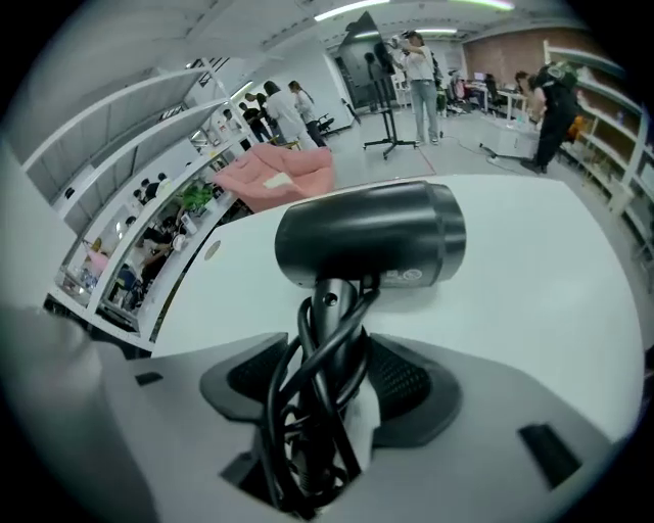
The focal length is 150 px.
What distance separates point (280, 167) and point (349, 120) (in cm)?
419.4

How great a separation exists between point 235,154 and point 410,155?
2234 mm

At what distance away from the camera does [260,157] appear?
1113 mm

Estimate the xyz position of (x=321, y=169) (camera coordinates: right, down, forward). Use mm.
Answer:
(-54, -693, 1082)

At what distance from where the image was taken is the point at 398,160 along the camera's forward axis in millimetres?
1692

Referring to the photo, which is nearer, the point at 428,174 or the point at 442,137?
the point at 428,174

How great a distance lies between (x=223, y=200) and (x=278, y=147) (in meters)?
0.66

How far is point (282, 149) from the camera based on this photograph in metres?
1.12

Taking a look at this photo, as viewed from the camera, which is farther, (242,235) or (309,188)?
(309,188)

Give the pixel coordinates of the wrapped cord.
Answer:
(325,405)

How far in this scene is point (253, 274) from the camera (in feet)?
0.56

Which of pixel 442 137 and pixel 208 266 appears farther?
pixel 442 137

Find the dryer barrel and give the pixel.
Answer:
(368, 240)

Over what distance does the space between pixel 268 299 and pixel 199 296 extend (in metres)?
0.15

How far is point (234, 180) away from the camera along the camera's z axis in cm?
87.3

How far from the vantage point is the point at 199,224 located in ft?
3.18

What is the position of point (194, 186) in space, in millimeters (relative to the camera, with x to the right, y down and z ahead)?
(-1046, -569, 910)

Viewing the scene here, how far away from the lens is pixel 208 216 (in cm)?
102.1

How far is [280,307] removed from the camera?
0.432 feet
